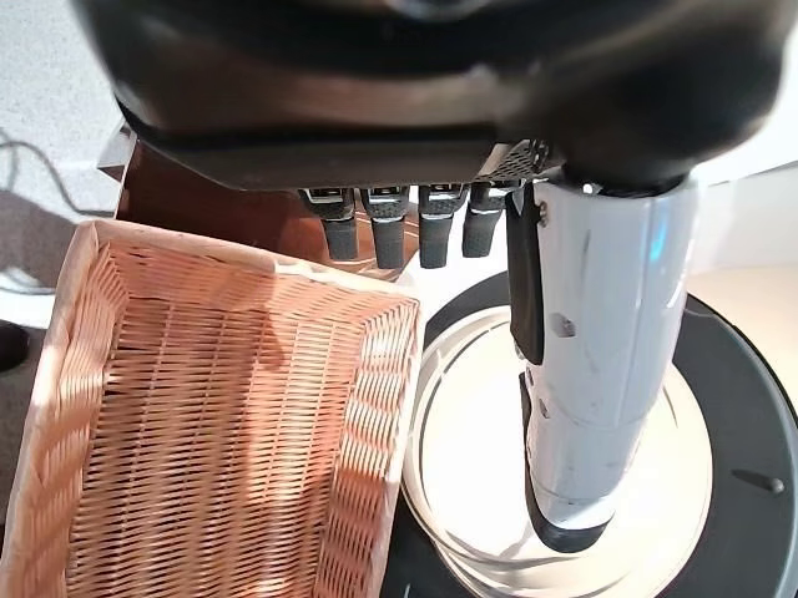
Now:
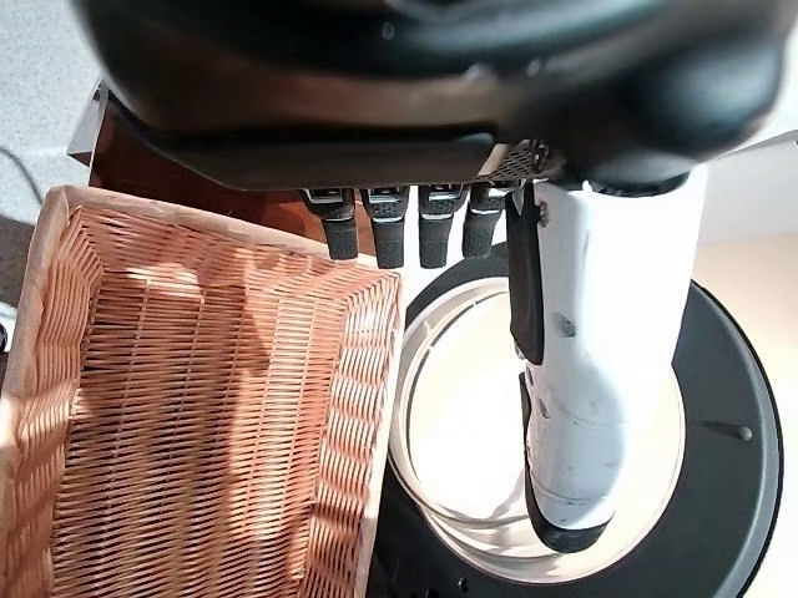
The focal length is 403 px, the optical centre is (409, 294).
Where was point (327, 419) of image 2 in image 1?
[340, 443]
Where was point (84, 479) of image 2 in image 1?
[100, 502]
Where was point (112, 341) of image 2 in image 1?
[134, 366]
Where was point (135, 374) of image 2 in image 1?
[154, 398]
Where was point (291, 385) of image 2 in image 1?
[307, 403]
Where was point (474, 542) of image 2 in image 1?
[485, 579]
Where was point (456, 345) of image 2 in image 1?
[473, 371]
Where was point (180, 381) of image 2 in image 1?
[197, 406]
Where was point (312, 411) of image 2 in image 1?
[326, 435]
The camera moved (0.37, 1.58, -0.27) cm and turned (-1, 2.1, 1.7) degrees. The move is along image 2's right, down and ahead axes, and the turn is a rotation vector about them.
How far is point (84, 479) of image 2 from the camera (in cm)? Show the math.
In image 1: (100, 502)
Lens distortion: small
Corrected for the turn = (100, 502) rotated by (1, -2.1, -1.7) degrees = (85, 508)
Shift in y = 508 - 479 = 29 px
Pixels from centre = 508 - 294 = 214 px
Depth = (focal length · move down - pixels from centre · move ahead) / shift = (403 · 1.58 - 214 · (-0.27)) / 29 = (636.74 - (-57.78)) / 29 = 694.52 / 29 = 23.9 cm
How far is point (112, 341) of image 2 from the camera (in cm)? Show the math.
In image 1: (134, 366)
Lens distortion: small
Corrected for the turn = (134, 366) rotated by (1, -2.1, -1.7) degrees = (115, 369)
Shift in y = 369 - 341 = 28 px
Pixels from centre = 369 - 294 = 75 px
Depth = (focal length · move down - pixels from centre · move ahead) / shift = (403 · 1.58 - 75 · (-0.27)) / 28 = (636.74 - (-20.25)) / 28 = 656.99 / 28 = 23.5 cm
